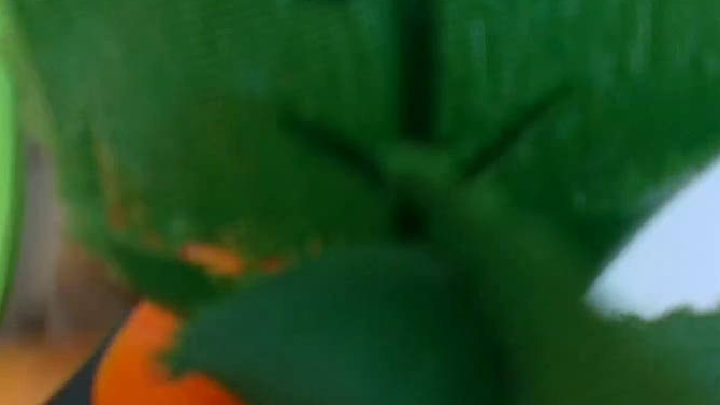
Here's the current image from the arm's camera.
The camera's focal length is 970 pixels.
I need to know: is the spot at pixel (696,213) nearer the camera than the spot at pixel (9,240) is?
A. No
B. Yes
A
The spot at pixel (150,329) — depth?
A. 2.0 cm
B. 3.5 cm
C. 6.1 cm
D. 10.8 cm
D
Estimate the distance from the camera to the spot at pixel (642,261).
A. 82.7 cm
B. 38.8 cm
B
If you measured straight from the spot at pixel (642,261) to the spot at pixel (150,329) with a ruler, what would you get?
A. 31.1 cm
B. 20.2 cm
C. 47.8 cm
D. 73.4 cm
A
